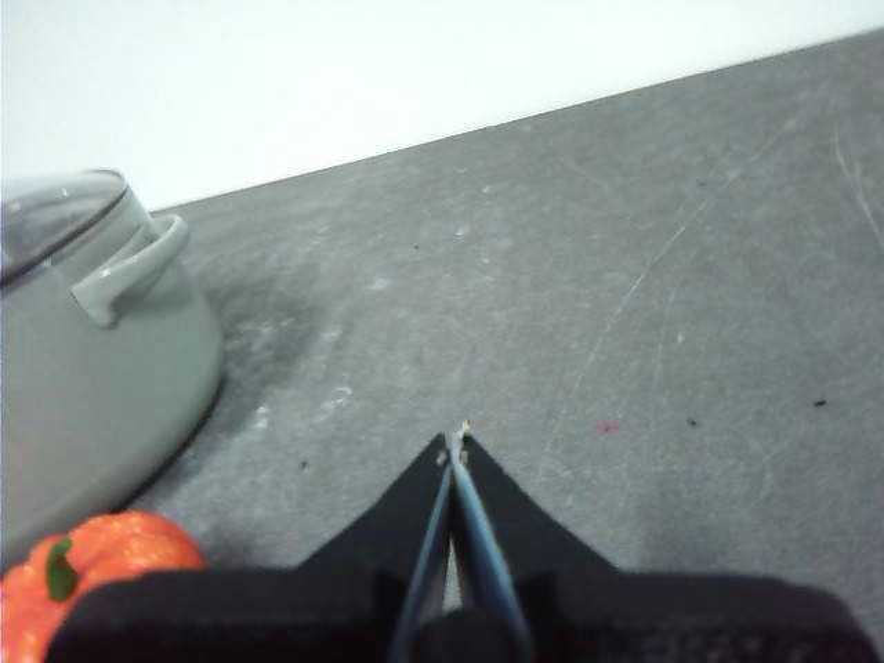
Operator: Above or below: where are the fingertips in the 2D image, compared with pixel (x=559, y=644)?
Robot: above
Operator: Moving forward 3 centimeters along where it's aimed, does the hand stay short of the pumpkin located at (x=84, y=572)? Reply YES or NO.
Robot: YES
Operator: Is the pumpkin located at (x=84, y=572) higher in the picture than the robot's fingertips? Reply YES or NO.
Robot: NO
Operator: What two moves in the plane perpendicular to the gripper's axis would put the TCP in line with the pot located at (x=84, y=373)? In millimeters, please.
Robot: left: 174, down: 54
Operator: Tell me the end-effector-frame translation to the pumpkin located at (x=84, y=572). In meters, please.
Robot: left: 0.138, down: 0.097, forward: 0.070
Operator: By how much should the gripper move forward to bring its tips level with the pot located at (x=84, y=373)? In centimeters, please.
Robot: 15.4
